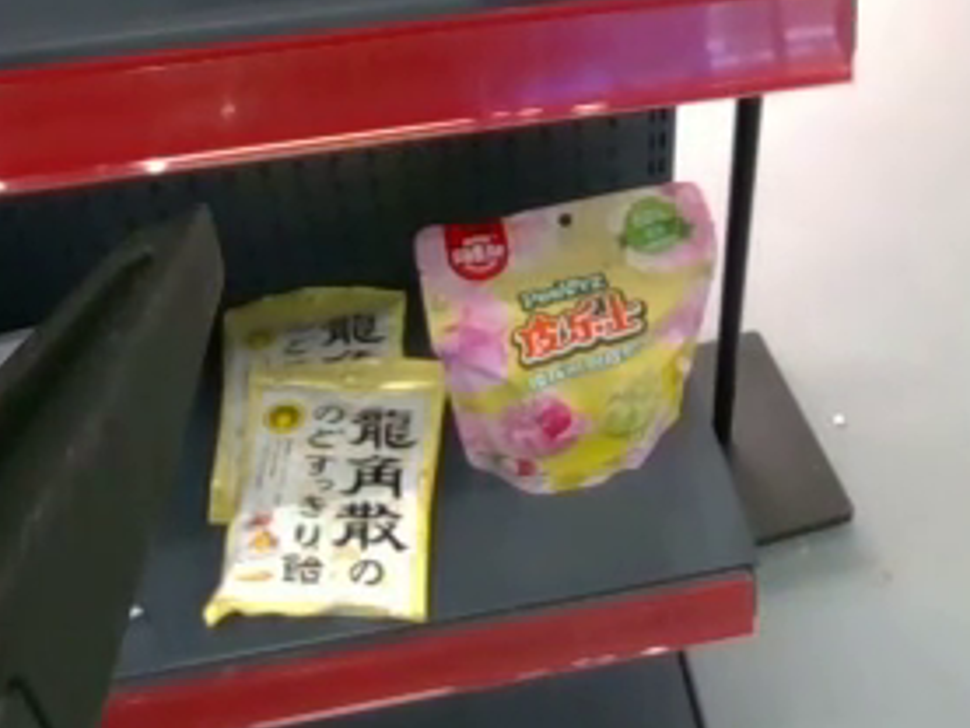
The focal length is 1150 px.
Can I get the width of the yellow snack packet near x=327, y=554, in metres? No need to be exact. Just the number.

0.12

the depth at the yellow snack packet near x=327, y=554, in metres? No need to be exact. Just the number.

0.70

